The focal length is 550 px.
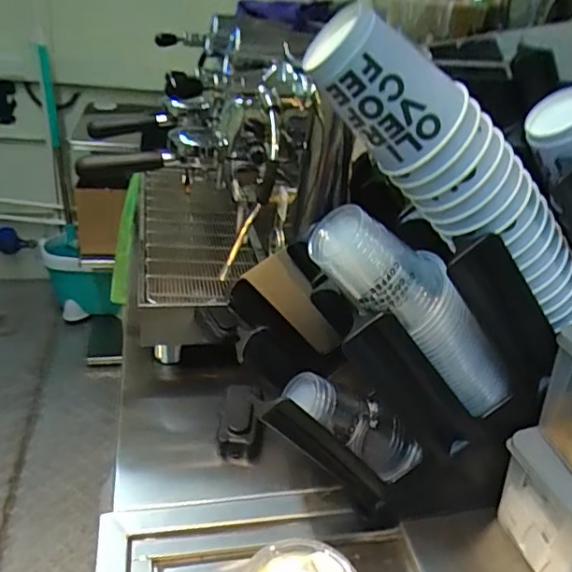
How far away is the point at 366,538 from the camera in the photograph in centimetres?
57.3

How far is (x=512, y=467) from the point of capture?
555 mm

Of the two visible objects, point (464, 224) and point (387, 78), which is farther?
point (464, 224)

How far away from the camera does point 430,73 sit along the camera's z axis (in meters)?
0.395

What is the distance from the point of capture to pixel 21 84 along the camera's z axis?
2.172 m

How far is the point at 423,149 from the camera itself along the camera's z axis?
0.405 metres

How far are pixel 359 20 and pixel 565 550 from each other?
47.5 centimetres

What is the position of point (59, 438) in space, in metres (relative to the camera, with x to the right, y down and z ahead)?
(-0.738, 0.498, 1.796)

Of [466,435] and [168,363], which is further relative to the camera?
[168,363]

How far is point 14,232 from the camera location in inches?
98.24

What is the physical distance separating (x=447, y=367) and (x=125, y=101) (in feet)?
5.969

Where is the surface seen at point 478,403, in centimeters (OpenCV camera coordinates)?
(18.8, 11.5, 53.9)

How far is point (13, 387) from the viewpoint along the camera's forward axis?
81.68 inches

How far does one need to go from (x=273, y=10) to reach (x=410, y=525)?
72.8cm

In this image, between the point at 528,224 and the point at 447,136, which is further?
the point at 528,224

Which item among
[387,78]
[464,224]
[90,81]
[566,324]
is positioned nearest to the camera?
[387,78]

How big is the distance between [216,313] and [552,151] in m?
0.517

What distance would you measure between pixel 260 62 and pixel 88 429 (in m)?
1.501

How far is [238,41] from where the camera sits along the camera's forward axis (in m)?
0.706

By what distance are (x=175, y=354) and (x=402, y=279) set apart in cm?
40.9

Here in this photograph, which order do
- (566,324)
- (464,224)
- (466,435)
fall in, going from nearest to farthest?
(464,224), (566,324), (466,435)

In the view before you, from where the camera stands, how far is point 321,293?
1.753 ft

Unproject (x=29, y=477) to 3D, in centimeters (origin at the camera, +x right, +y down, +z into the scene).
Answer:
(-76.5, 57.0, 164.5)
